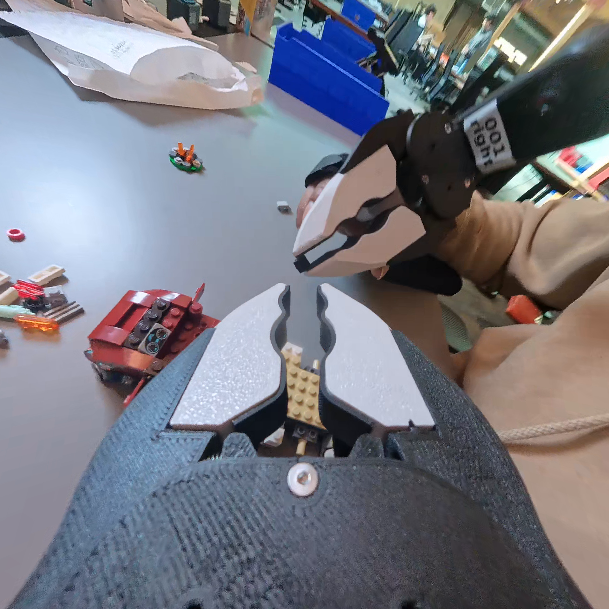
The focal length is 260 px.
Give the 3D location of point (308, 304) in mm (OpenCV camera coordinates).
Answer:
(4, 0, 239)

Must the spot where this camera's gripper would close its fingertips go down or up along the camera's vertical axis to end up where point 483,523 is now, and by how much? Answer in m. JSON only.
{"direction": "down", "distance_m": 0.047}

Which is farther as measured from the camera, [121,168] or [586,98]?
[121,168]

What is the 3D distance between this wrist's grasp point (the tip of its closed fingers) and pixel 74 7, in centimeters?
54.3

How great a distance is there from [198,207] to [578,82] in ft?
0.87

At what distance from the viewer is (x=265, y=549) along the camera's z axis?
41mm

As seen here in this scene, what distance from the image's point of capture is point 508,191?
10.607 ft

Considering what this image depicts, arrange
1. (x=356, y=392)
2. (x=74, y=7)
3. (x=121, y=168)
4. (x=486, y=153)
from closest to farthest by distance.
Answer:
(x=356, y=392) → (x=486, y=153) → (x=121, y=168) → (x=74, y=7)

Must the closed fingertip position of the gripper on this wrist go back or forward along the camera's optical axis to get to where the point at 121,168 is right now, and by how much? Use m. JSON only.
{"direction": "forward", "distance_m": 0.095}

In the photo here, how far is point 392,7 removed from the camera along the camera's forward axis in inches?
173.72

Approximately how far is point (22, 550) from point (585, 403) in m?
0.30

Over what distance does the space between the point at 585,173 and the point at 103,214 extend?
474.1 centimetres

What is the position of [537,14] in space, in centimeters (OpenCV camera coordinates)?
(392.6, -488.3, 430.6)

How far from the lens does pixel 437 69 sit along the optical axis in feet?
15.16

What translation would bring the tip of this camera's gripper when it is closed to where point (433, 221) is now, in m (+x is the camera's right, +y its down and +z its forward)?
(0.094, -0.051, 0.041)

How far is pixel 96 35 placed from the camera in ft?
0.91

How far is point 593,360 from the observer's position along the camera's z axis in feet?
0.57

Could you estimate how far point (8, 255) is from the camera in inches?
6.30

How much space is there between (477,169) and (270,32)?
46.65 inches

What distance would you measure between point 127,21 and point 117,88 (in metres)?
0.27

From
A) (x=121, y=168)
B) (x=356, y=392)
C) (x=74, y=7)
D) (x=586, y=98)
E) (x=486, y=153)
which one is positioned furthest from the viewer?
(x=74, y=7)

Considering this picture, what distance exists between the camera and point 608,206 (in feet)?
0.84

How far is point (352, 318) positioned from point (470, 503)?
6.4 centimetres

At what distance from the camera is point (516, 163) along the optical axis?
0.529 ft

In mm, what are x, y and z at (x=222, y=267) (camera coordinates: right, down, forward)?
(-71, -32, 222)

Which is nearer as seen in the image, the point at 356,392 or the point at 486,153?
the point at 356,392

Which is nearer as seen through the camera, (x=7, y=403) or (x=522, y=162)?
(x=7, y=403)
